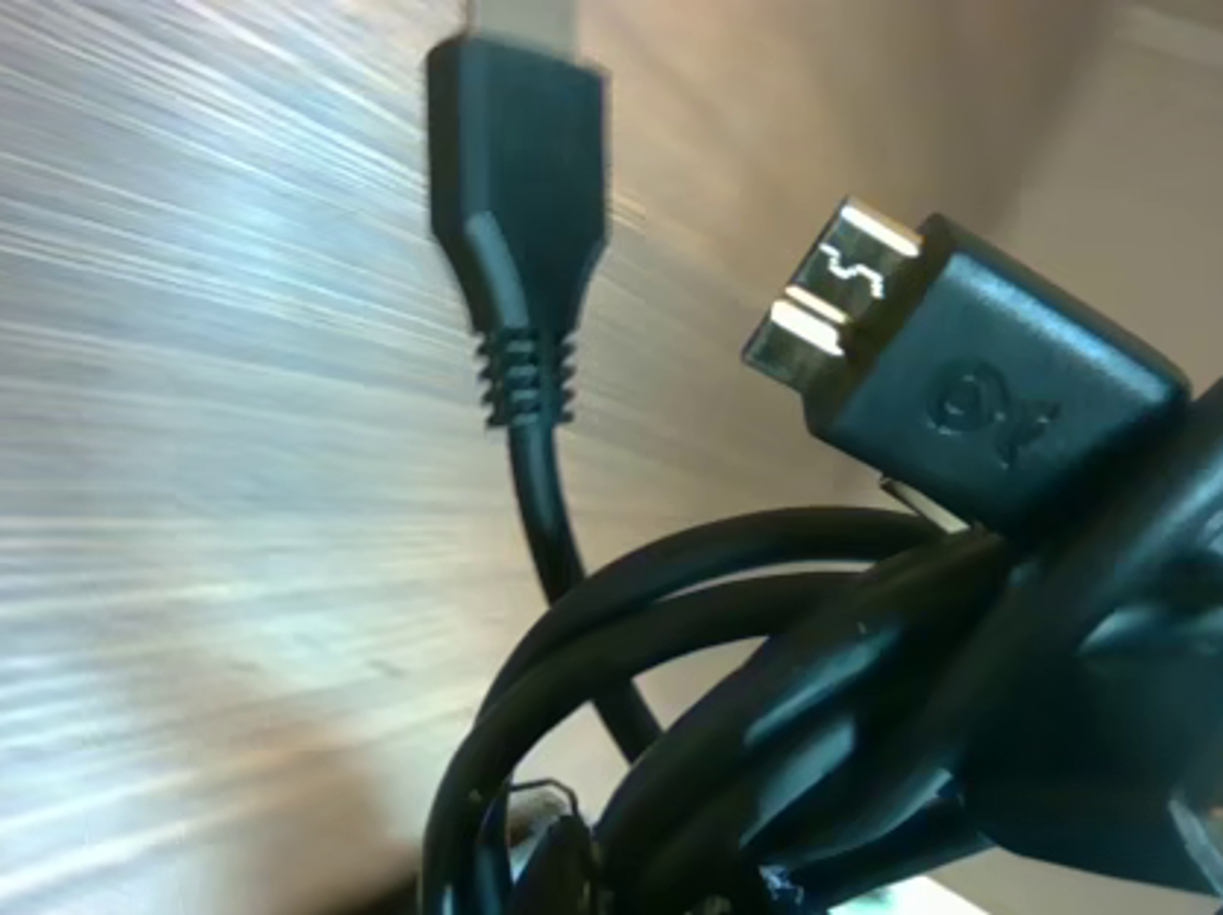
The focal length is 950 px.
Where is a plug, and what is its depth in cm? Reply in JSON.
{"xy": [969, 379], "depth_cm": 8.2}
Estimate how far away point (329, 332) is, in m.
0.272
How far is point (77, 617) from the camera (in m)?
0.250
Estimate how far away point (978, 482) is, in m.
0.086
